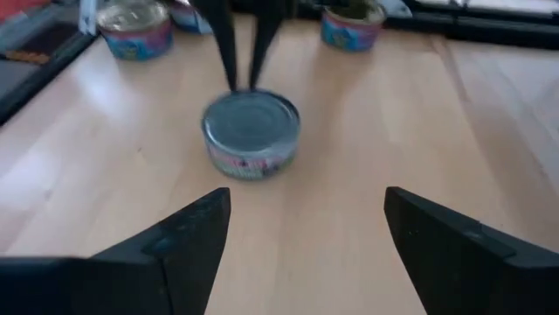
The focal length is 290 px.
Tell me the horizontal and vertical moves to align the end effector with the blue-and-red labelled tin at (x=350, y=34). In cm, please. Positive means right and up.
[8.3, 7.6]
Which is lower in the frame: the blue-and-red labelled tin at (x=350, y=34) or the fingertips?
the fingertips
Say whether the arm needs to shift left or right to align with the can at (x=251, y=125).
left
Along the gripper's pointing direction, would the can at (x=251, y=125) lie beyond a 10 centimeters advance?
yes
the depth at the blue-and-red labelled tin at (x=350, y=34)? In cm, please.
37.7
